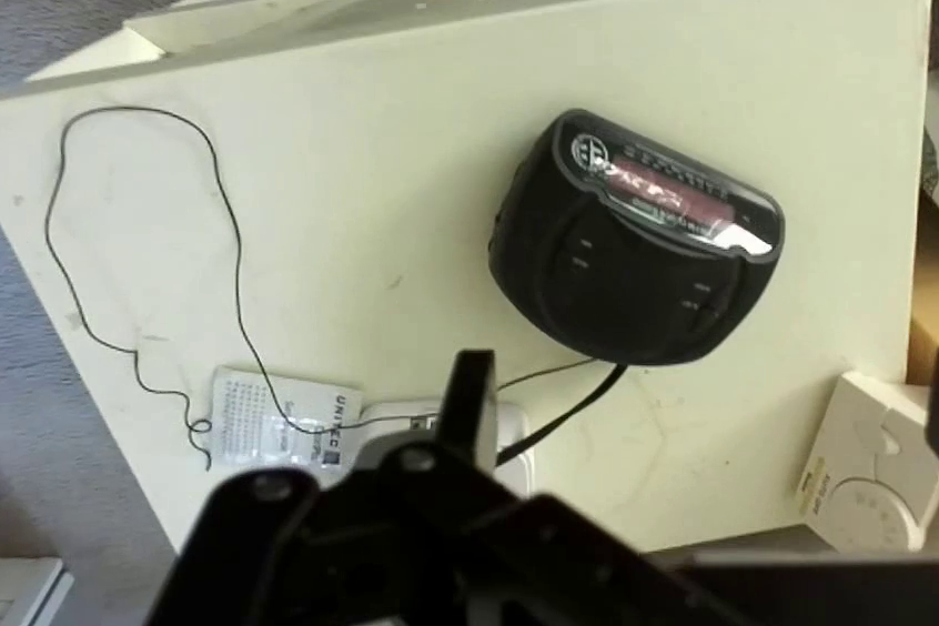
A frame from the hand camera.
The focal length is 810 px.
Question: Quick one: depth of the round dial in centimetres? Answer in JSON.
Answer: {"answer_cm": 46.9}

Question: which of the black alarm clock and the small packet does the camera see from farther away
Answer in JSON.
Answer: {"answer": "small packet"}

Question: The round dial at (870, 517) is how far from the black alarm clock at (636, 259) in centimetres? Answer in JSON.
Answer: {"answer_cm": 22.4}

Question: Tell me if the black alarm clock would slide into a 6cm opening without touching the sides. Answer in JSON.
Answer: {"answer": false}

Question: From this vantage point, how far off is the white nightstand in centimetres? Answer in JSON.
Answer: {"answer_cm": 41.8}

